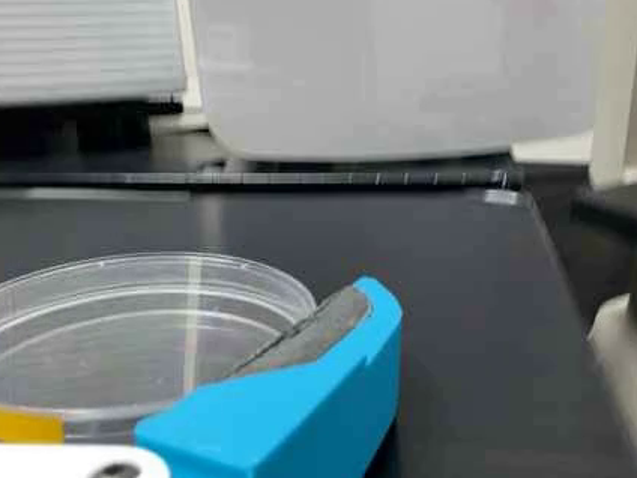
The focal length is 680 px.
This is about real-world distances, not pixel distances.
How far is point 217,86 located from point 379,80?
101mm

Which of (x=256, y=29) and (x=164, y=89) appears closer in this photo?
(x=256, y=29)

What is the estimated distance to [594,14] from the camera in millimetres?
389

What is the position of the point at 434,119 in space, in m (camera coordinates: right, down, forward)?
(0.073, -0.075, 0.418)

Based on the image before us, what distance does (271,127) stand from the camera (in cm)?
42.9

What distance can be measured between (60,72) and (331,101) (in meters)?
0.212

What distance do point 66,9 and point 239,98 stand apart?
160 mm

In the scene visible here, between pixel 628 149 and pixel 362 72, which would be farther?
pixel 362 72

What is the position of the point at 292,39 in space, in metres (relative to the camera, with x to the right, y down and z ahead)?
(-0.016, -0.119, 0.407)

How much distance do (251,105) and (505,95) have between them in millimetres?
158

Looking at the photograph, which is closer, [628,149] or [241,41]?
[628,149]

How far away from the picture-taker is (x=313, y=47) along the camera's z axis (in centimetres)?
40.8

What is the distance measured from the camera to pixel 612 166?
33.3 centimetres

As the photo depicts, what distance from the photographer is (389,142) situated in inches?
16.69

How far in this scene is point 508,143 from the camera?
0.421 metres

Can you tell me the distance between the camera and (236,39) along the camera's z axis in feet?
1.354

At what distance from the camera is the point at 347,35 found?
0.403 metres
